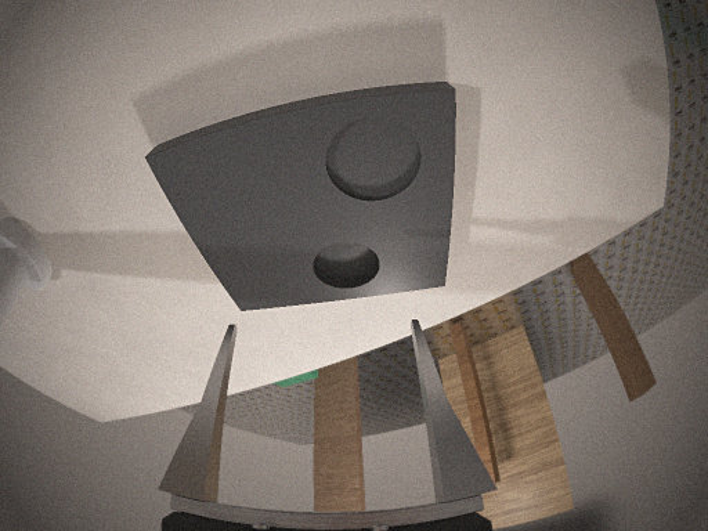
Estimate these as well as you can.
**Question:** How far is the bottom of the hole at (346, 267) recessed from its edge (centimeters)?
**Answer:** 1.0

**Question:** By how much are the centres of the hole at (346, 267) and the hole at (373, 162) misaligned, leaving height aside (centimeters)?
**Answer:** 7.7

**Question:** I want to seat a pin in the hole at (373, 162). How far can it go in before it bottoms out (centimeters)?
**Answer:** 0.4

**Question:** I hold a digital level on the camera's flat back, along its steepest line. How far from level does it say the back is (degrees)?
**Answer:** 47

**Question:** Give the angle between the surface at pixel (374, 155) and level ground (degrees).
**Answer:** 0

